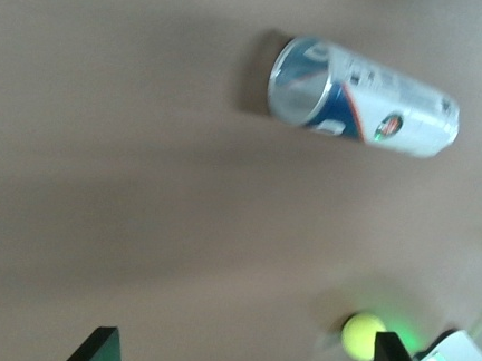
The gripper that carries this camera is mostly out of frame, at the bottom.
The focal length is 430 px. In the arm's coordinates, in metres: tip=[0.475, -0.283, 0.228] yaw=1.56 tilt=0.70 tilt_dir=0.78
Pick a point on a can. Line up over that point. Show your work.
Can: pixel (327, 89)
Where the gripper would land: (105, 137)
Offset right in the image ≈ 0.167 m
Offset up in the image ≈ 0.024 m
Image right, in the arm's axes = (cos(yaw), sin(yaw)) = (cos(1.56), sin(1.56)) = (0.011, 1.000)
Image up, in the arm's axes = (-sin(yaw), cos(yaw)) = (-1.000, 0.011)
Move = offset right * image right + offset up * image up = 0.167 * (0.011, 1.000) + 0.024 * (-1.000, 0.011) = (-0.022, 0.167) m
Target = tip + move = (0.475, -0.283) + (-0.022, 0.167) = (0.453, -0.116) m
Length of the move = sqrt((-0.022)^2 + 0.167^2) = 0.168 m
Lined up before moving (within 0.02 m)? 0.168 >= 0.02, so no
